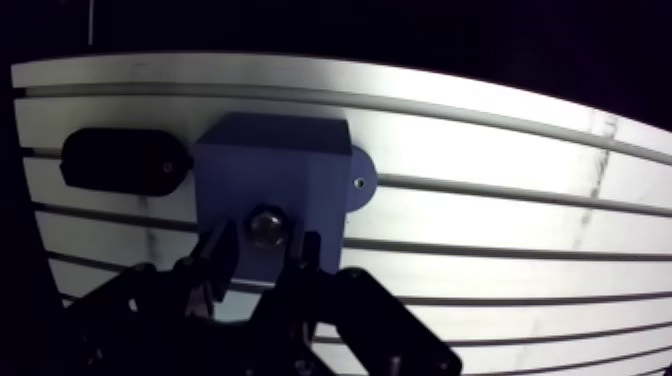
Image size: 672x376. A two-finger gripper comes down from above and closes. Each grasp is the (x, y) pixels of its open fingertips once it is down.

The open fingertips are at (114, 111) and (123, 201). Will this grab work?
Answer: Yes

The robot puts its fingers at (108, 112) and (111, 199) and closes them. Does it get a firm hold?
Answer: Yes

